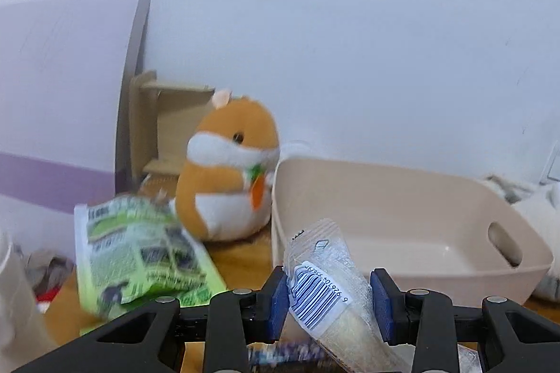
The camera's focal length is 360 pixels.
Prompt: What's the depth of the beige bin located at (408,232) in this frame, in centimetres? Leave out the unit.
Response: 49.5

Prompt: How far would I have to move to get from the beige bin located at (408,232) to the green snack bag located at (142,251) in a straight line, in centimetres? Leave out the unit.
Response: 34.7

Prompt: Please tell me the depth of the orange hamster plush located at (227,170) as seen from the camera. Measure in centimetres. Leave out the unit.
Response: 36.6

